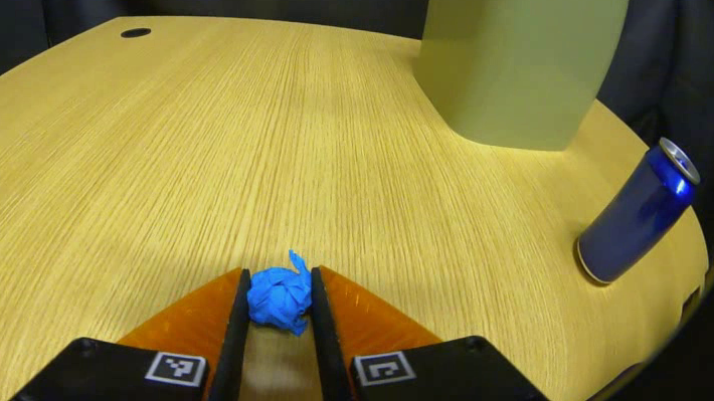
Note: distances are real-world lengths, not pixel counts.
Distance (pixel 457,21, pixel 230,52): 11 in.
pixel 230,52 depth: 14 in.
lens-to-pixel 278,382 distance: 5 in.
pixel 137,46 range from camera: 13 in.
pixel 457,21 depth value: 10 in.
